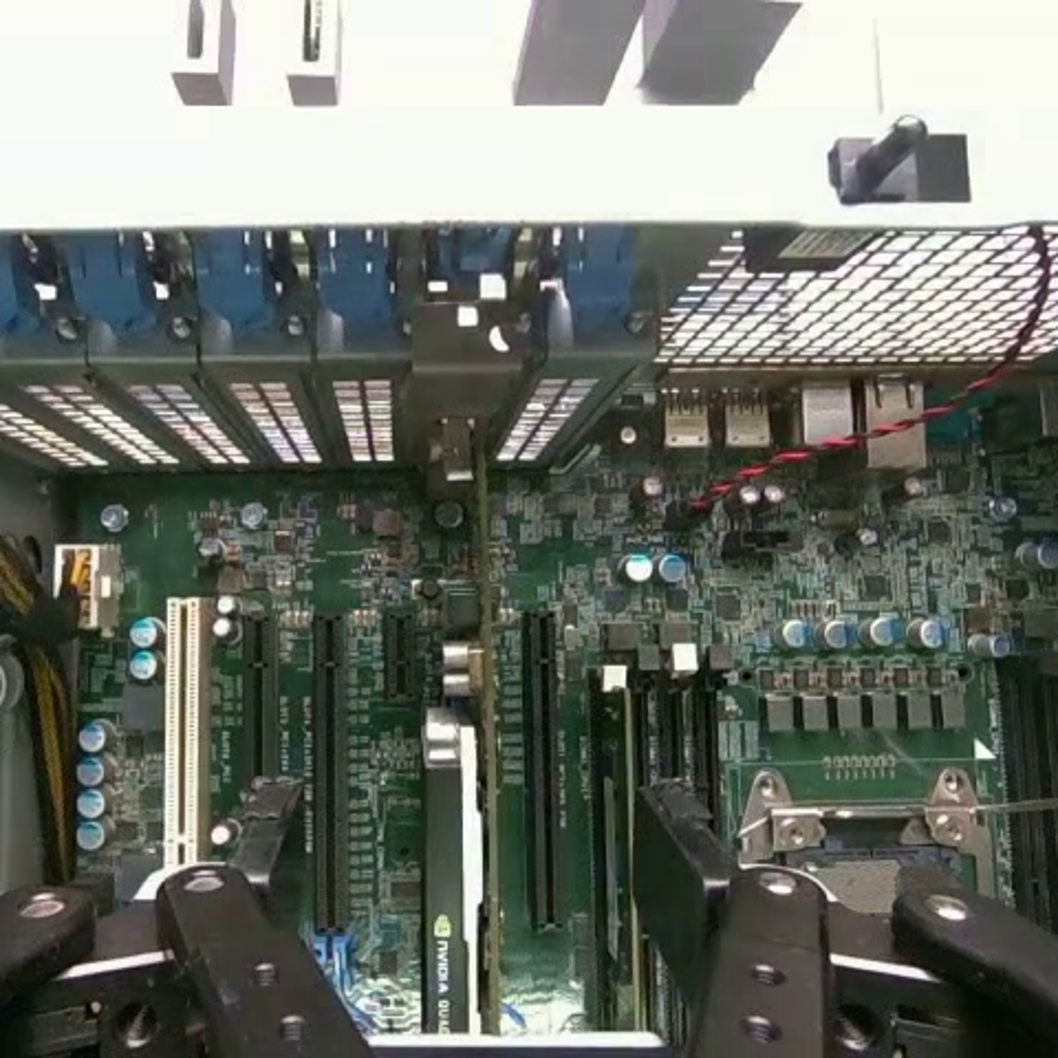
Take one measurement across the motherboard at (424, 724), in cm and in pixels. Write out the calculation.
Physical size ≈ 27.3 cm
Opposite edges: (80, 724), (999, 724)
Size in pixels = 999 - 80 = 919 px
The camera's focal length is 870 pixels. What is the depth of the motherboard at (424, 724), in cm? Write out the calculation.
Distance = focal length × physical size / size in pixels = 870 × 27.3 / 919 = 25.8 cm
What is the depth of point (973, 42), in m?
0.308
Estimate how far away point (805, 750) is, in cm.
25.7
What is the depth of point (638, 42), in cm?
29.7
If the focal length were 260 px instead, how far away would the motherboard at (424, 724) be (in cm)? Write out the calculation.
Distance = focal length × physical size / size in pixels = 260 × 27.3 / 919 = 7.7 cm
